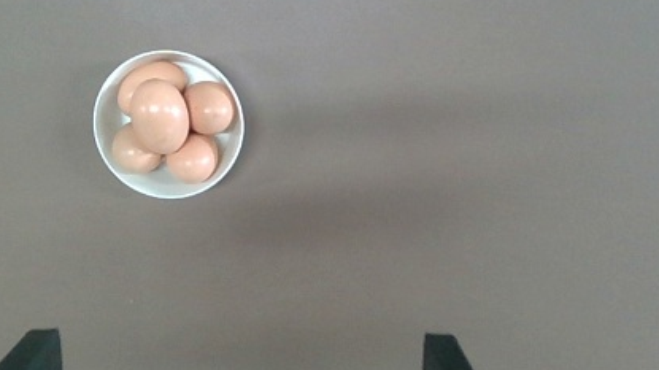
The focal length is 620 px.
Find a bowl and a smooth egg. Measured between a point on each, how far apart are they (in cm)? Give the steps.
Bowl: pixel (156, 185), depth ≈ 50.0 cm
Smooth egg: pixel (161, 121), depth ≈ 46.6 cm
Gap across the image ≈ 5.3 cm
Depth gap = 50.0 - 46.6 = 3.4 cm
Straight-line distance = √(gap across the image² + depth gap²) = √(5.3² + 3.4²) = 6.3 cm
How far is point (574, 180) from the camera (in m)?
0.54
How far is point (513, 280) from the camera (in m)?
0.56
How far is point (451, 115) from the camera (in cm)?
53.0
